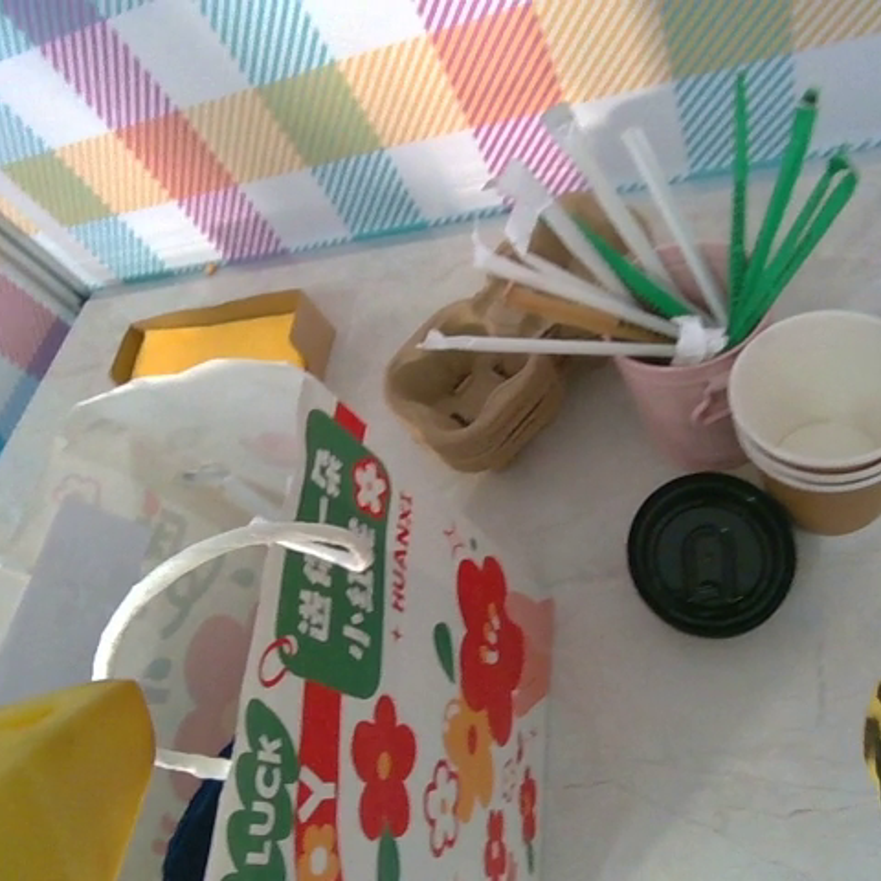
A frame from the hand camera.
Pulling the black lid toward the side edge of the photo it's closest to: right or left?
Right.
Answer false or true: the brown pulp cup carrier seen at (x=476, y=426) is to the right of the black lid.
False.
